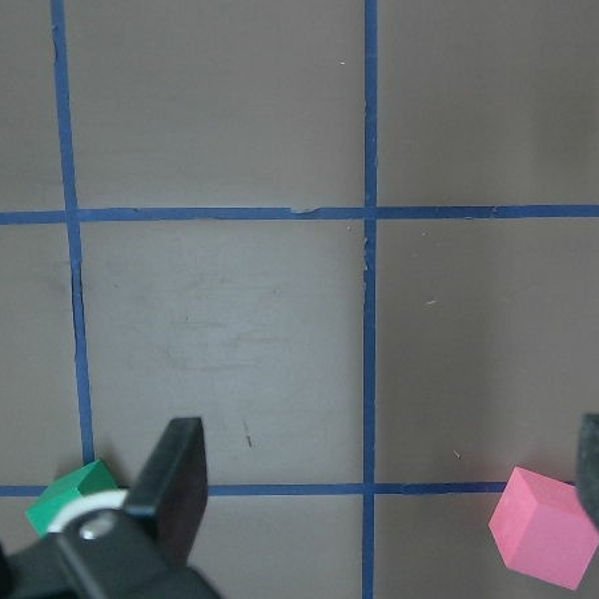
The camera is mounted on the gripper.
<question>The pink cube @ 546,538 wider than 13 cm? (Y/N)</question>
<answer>N</answer>
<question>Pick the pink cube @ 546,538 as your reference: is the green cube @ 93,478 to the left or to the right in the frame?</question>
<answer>left</answer>
